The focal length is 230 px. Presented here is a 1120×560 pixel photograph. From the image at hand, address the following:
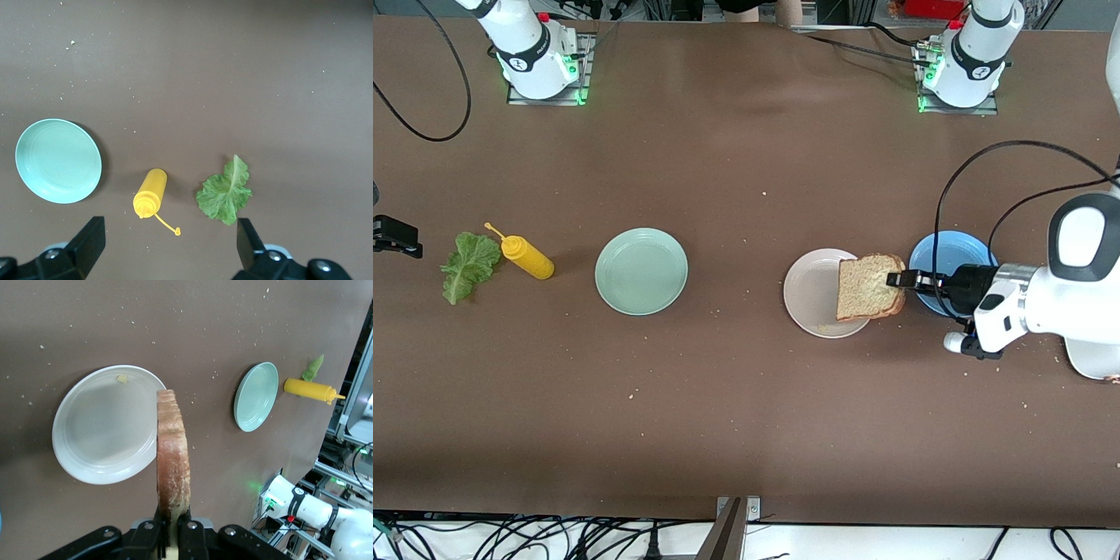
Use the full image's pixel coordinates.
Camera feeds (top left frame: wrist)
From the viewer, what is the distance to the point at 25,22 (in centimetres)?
46.9

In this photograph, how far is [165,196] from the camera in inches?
20.95

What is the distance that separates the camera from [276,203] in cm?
52.2

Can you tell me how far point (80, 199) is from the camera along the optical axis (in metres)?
0.515

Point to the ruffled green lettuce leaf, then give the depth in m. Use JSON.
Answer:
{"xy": [225, 193], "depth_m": 0.503}

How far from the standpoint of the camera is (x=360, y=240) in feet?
1.735

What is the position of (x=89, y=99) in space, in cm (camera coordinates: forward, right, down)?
(49.5, -21.7, -9.0)

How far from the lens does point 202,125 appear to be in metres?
0.494

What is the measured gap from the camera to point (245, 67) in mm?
466

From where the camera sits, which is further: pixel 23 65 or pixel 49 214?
pixel 49 214

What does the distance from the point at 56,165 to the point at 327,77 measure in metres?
0.627

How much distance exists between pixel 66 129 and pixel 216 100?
33.8 centimetres

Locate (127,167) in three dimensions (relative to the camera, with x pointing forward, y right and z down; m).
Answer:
(0.522, -0.139, 0.062)

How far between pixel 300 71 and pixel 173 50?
0.265m

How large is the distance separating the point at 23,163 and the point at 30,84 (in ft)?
0.594

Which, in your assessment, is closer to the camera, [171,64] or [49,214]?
[171,64]

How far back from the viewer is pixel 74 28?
46.7cm
